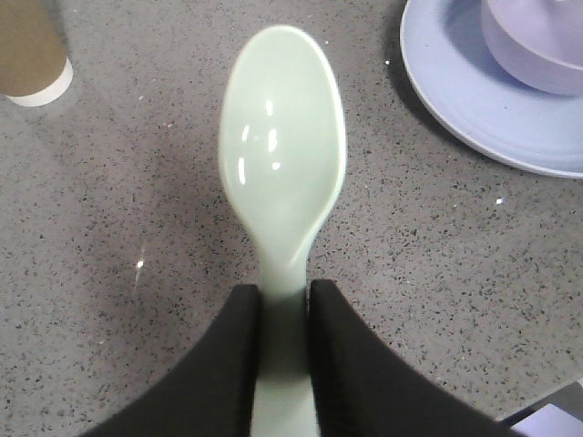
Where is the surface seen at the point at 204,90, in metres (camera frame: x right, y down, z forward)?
(-0.060, -0.089, 0.366)

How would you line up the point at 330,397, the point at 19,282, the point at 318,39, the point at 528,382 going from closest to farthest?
1. the point at 330,397
2. the point at 528,382
3. the point at 19,282
4. the point at 318,39

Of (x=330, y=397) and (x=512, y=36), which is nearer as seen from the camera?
(x=330, y=397)

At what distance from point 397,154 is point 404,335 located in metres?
0.126

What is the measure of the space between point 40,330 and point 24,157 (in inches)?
5.47

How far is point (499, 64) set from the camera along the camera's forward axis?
0.346 m

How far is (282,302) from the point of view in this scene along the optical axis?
0.112m

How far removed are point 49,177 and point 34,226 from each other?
39 millimetres

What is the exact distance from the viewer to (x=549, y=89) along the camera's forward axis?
12.25 inches

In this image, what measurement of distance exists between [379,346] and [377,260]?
21.3 centimetres

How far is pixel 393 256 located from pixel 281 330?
0.198 meters

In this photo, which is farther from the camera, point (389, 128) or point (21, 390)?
point (389, 128)

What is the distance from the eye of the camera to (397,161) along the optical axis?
1.055ft

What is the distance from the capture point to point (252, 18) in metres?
0.394

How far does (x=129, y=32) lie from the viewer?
401 millimetres

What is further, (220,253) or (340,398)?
(220,253)

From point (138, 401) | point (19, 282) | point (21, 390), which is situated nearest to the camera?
point (138, 401)

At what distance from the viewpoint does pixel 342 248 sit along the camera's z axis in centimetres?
29.9

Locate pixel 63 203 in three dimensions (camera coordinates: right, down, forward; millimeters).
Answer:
(-158, 2, 333)

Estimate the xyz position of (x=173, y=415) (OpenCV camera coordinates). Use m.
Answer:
(-0.015, 0.030, 0.063)

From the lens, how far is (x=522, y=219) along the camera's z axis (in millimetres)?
296

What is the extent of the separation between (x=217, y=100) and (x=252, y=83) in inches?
9.72

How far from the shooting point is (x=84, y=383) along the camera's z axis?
0.280 m
